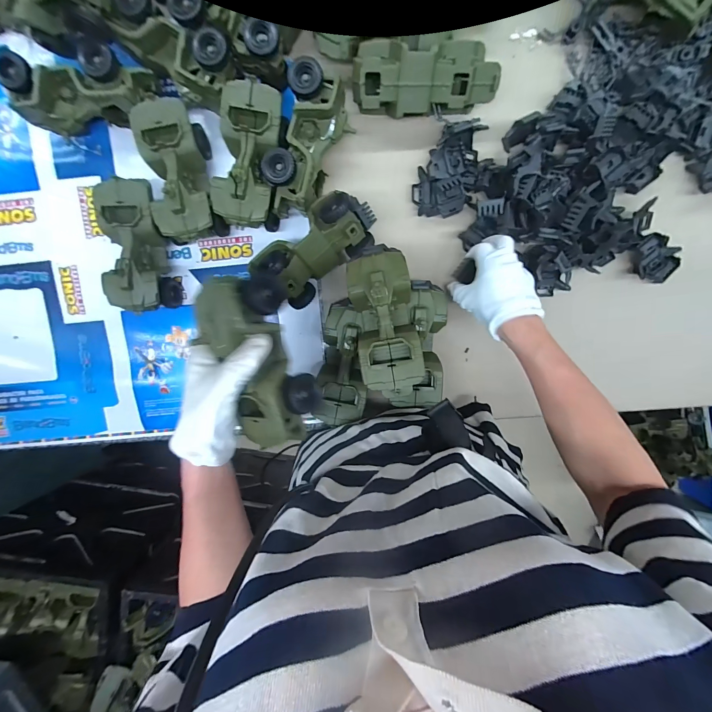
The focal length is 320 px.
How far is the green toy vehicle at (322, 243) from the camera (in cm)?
46.3
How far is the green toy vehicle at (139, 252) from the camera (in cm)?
47.2
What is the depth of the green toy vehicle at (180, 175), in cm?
46.1
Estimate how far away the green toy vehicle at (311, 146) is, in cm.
44.8
